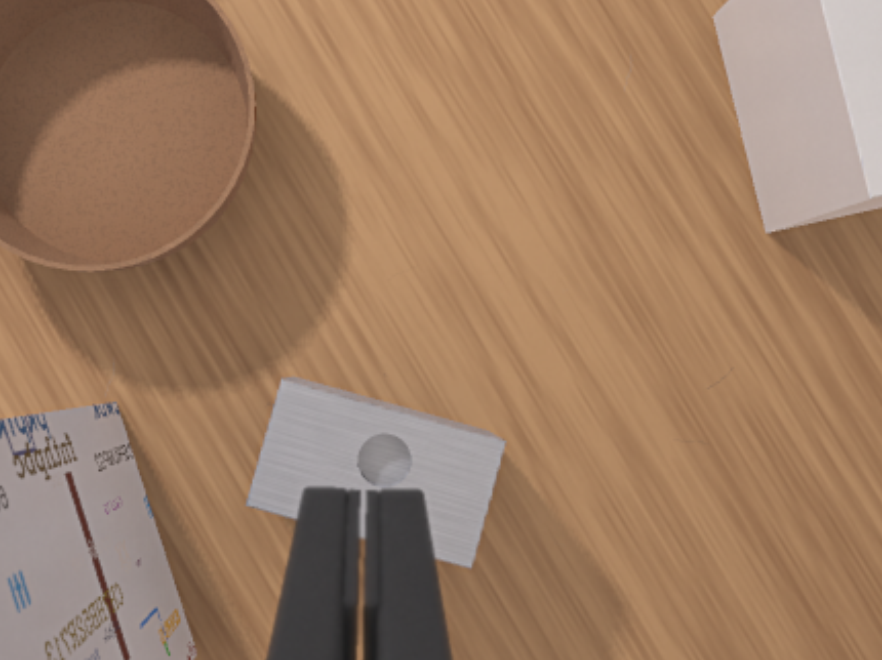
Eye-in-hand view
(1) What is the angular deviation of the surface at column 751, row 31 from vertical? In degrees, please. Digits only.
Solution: 0
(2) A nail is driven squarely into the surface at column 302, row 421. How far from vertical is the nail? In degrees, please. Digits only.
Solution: 0
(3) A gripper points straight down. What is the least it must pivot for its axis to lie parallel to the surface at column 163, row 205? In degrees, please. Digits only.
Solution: 90
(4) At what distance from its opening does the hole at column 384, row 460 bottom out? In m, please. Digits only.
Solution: 0.006
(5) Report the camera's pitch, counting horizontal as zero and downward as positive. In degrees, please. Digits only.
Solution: 85
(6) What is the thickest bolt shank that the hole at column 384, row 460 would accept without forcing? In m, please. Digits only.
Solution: 0.015
